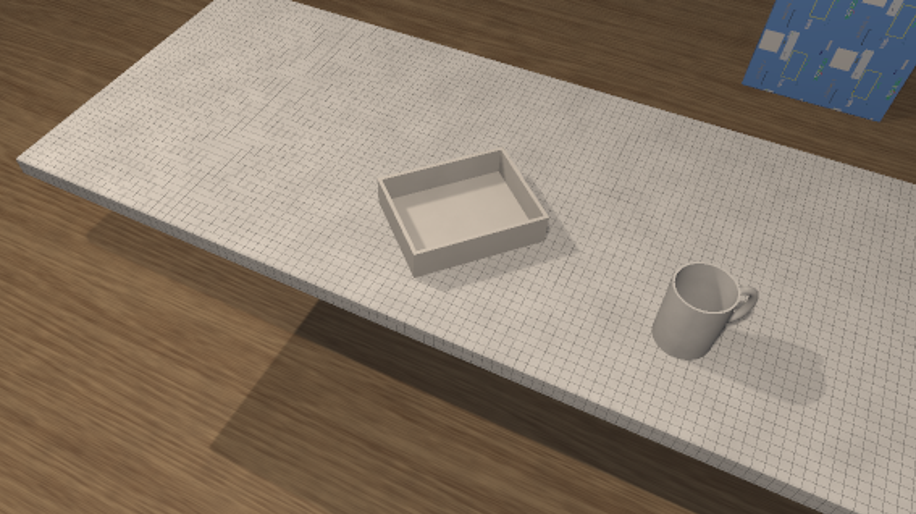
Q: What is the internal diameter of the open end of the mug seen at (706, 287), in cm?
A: 6.5 cm.
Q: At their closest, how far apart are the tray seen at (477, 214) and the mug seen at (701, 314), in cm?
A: 17.0 cm.
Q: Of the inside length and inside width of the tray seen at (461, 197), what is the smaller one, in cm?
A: 13.0 cm.
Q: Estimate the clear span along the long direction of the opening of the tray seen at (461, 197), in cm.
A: 16.8 cm.
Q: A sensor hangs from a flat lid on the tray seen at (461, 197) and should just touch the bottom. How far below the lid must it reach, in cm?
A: 3.9 cm.
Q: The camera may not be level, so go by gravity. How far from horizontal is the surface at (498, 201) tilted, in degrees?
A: 0°.
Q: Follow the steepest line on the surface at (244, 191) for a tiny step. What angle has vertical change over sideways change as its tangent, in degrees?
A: 0°.
